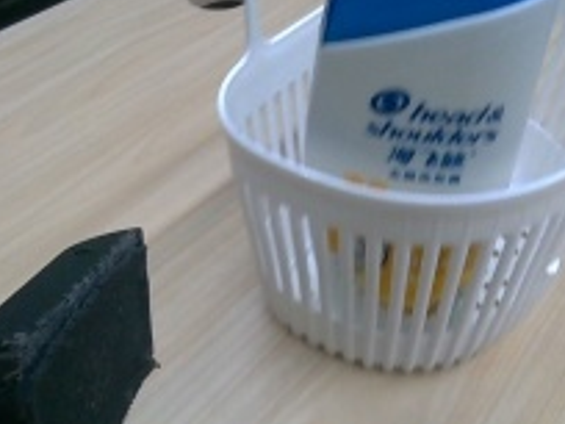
I want the one farther from the camera, point (164, 378) or the blue-capped white shampoo bottle located at (447, 42).
=> point (164, 378)
quick check: point (497, 212) or point (452, 1) closer to cam?
=> point (452, 1)
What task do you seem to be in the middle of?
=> It looks like I'm either putting a shampoo bottle into a white basket or getting ready to take it out, but one photo can't settle which.
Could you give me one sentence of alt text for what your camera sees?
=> A white and blue Head & Shoulders bottle stands in a slotted white plastic basket on a light wood surface, with a dark gripper finger at the lower left.
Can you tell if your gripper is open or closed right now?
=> Not for certain, since only one dark finger is clearly visible at the lower left, though nothing is seen held against it.
